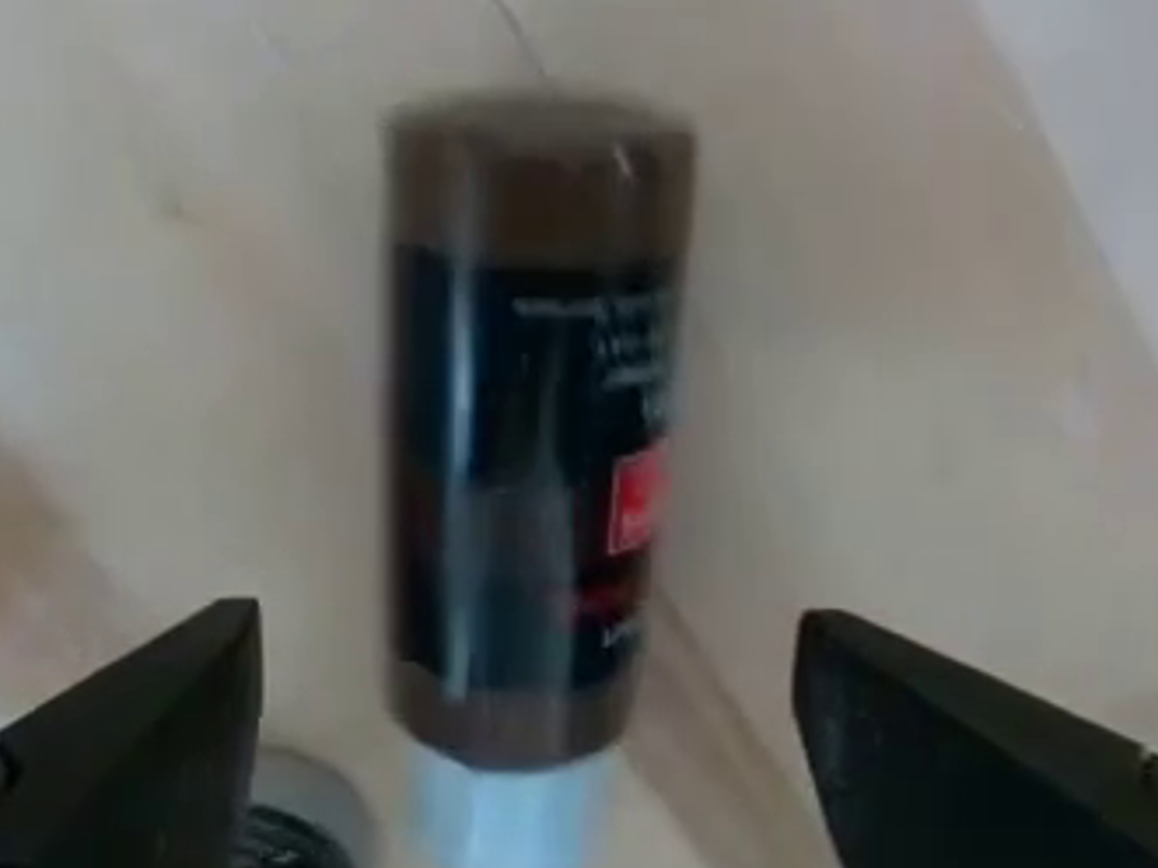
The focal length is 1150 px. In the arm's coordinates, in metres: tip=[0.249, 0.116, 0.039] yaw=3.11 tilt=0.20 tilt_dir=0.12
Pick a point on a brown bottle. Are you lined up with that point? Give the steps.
Brown bottle: at (523, 442)
Spot straight below the gripper: (561, 576)
Gap right in the picture: about -0.005 m
Gap up in the picture: about 0.016 m
Picture right, in the arm's axes = (cos(yaw), sin(yaw)) = (cos(3.11), sin(3.11)) = (-1.000, 0.032)
Picture up, in the arm's axes = (-sin(yaw), cos(yaw)) = (-0.032, -1.000)
Move = gap right * picture right + gap up * picture up = -0.005 * (-1.000, 0.032) + 0.016 * (-0.032, -1.000) = (0.004, -0.016) m
Target = tip + move = (0.249, 0.116) + (0.004, -0.016) = (0.253, 0.100) m
Length of the move = sqrt(0.004^2 + (-0.016)^2) = 0.016 m
Lined up (within 0.02 m)? 0.016 < 0.02, so yes
